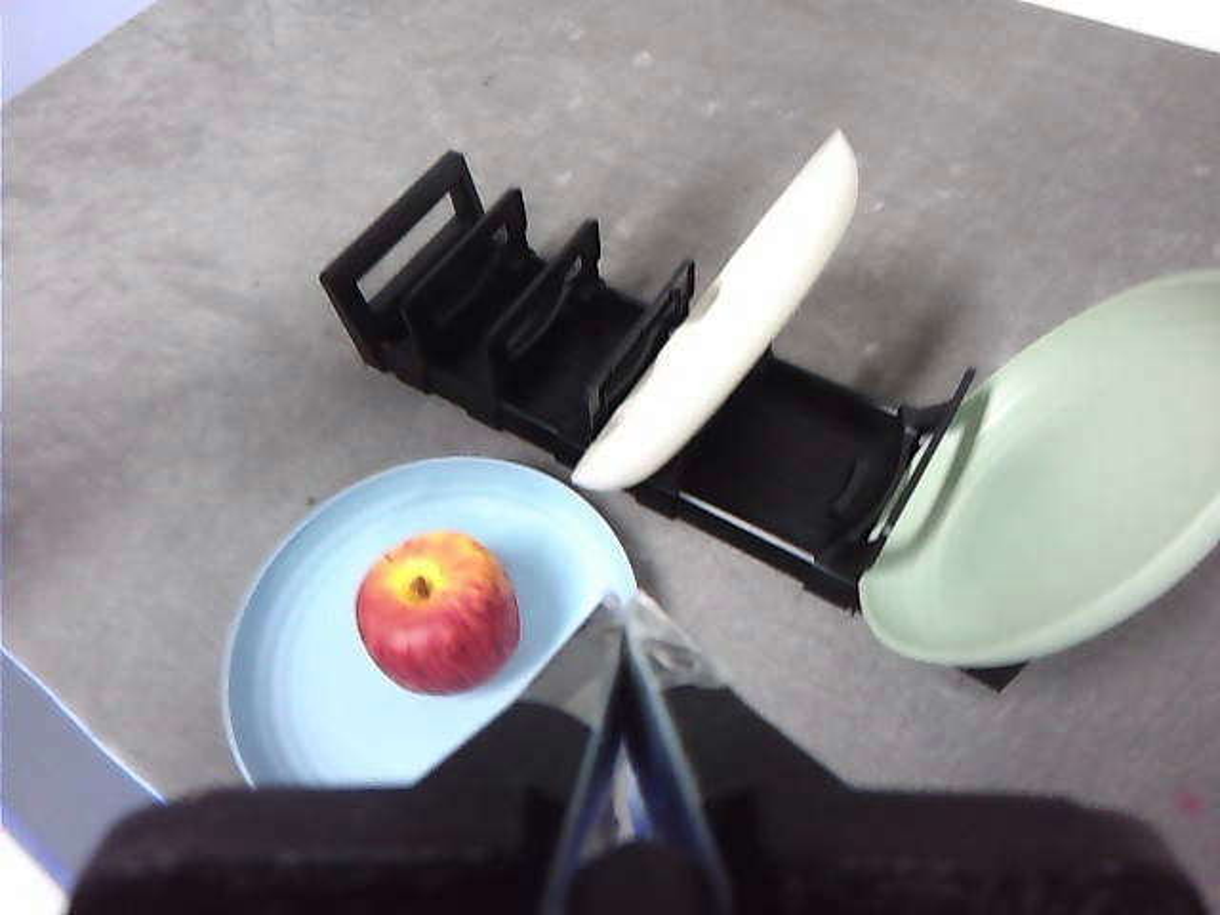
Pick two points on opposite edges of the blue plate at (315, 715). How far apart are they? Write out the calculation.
Real span: about 19.5 cm
Edge pixels: (239, 764), (553, 478)
Span in pixels = sqrt((553 - 239)^2 + (764 - 478)^2) = 425 px
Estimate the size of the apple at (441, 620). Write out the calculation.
Real span: about 7.1 cm
Edge pixels: (403, 544), (474, 685)
Span in pixels = sqrt((474 - 403)^2 + (685 - 544)^2) = 158 px
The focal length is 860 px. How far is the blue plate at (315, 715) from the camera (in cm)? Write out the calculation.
Depth = focal length * real span / span in pixels = 860 * 19.5 / 425 = 39.5 cm
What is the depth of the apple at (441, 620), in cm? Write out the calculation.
Depth = focal length * real span / span in pixels = 860 * 7.1 / 158 = 38.6 cm
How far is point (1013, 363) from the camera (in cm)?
43.3
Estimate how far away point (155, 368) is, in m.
0.535
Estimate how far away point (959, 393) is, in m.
0.399
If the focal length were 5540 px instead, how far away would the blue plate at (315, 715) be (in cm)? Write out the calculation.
Depth = focal length * real span / span in pixels = 5540 * 19.5 / 425 = 254.2 cm
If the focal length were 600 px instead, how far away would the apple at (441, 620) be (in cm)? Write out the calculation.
Depth = focal length * real span / span in pixels = 600 * 7.1 / 158 = 27.0 cm
